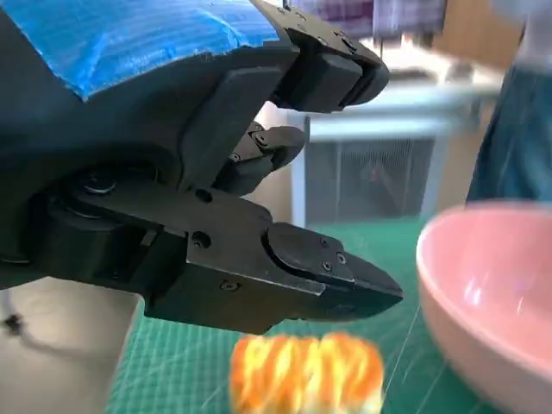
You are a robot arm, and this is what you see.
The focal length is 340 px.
From the viewpoint of this photo, the spot at pixel (x=159, y=377) is 27 cm away.
The spot at pixel (x=408, y=255) appears at a camera distance of 40 cm.
The image puts the spot at pixel (x=320, y=381) at a depth of 23 cm.
In the depth comparison of the spot at pixel (x=333, y=379) and the spot at pixel (x=166, y=352), the closer one is the spot at pixel (x=333, y=379).
The spot at pixel (x=166, y=352) lies at a distance from the spot at pixel (x=369, y=362) of about 17 cm.
The Euclidean distance from the spot at pixel (x=333, y=379) to the spot at pixel (x=159, y=377) measures 14 cm.
